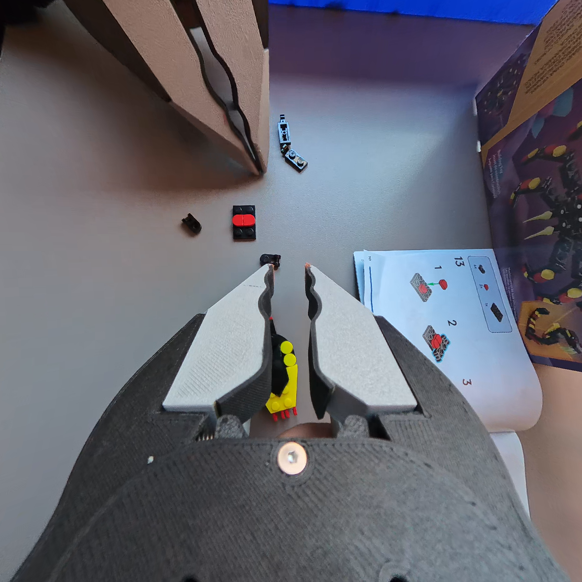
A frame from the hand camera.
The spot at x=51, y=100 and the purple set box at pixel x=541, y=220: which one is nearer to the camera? The purple set box at pixel x=541, y=220.
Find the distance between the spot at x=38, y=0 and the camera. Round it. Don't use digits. Eighteen centimetres.
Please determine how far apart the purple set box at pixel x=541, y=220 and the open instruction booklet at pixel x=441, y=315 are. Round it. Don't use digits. Eight centimetres.
